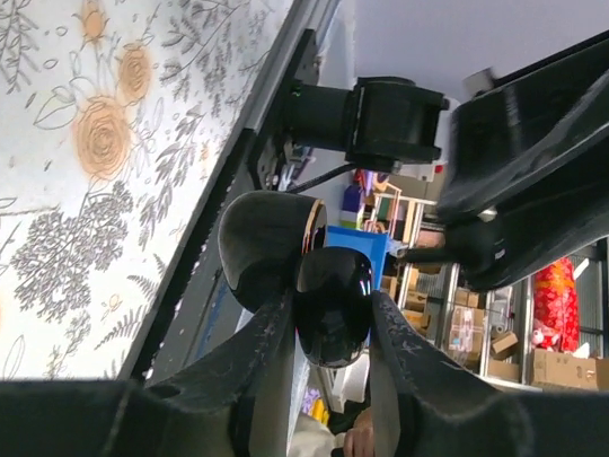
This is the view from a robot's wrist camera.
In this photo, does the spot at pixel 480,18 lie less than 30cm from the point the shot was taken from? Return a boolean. False
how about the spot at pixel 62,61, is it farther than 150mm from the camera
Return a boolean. True
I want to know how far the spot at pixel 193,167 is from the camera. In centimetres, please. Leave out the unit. 34.5
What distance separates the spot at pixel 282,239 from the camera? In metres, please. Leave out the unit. 0.135
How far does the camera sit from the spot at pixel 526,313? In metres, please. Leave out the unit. 3.824
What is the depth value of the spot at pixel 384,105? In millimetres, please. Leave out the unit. 446
